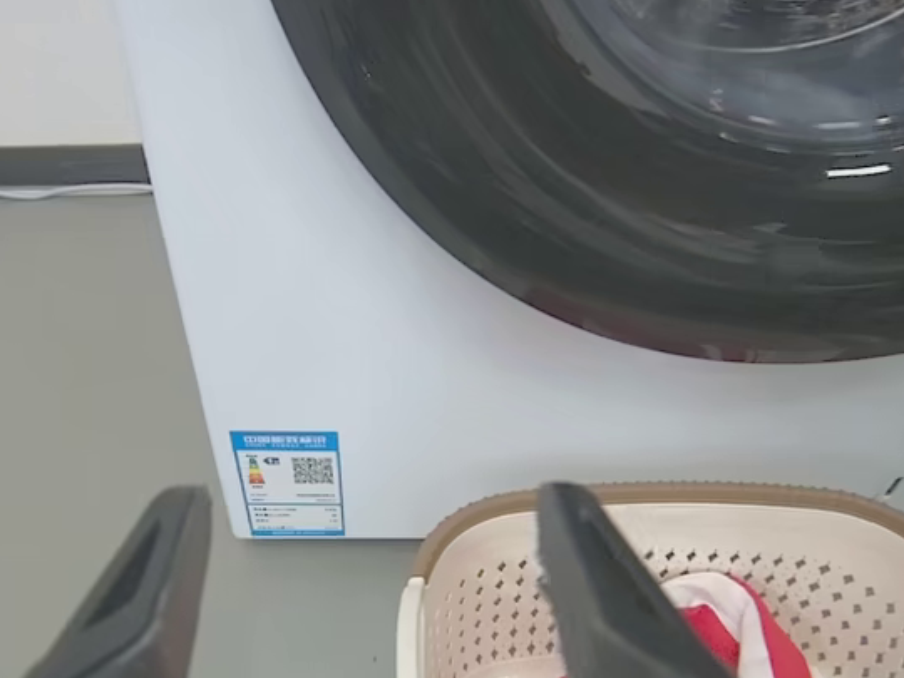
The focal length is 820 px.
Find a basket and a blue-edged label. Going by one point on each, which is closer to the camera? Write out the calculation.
Basket: pixel (862, 576), depth ~ 44.3 cm
Blue-edged label: pixel (290, 467), depth ~ 49.9 cm
Compare the depths: 44.3 < 49.9
Closer: basket
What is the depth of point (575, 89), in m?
0.33
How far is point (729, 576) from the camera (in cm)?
46.3
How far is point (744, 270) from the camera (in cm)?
35.8
